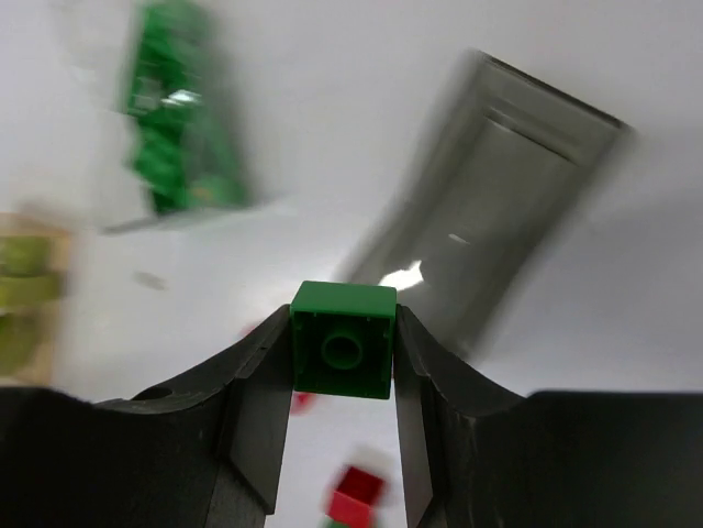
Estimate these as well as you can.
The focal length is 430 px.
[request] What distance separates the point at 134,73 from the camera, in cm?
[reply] 29.7 cm
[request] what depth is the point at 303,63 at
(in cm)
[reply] 29.6 cm
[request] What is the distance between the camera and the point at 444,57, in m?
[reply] 0.268 m
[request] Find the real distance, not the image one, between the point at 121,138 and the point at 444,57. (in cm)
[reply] 26.0 cm
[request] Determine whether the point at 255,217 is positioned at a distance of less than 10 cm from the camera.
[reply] Nope
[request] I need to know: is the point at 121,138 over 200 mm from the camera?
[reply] Yep
